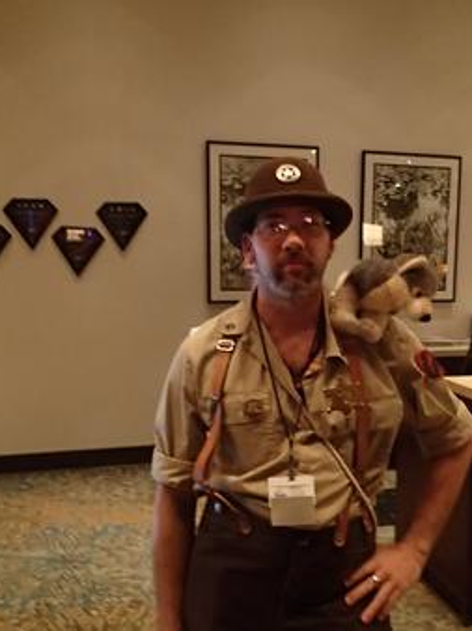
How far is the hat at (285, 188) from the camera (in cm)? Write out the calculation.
Edges: (224, 221), (352, 208)
Actual size ≈ 27.5 cm
Size in pixels = √((352 - 224)² + (221 - 208)²) = 129 px
Focal length ≈ 610 px
Distance = focal length × actual size / size in pixels = 610 × 27.5 / 129 = 130.0 cm
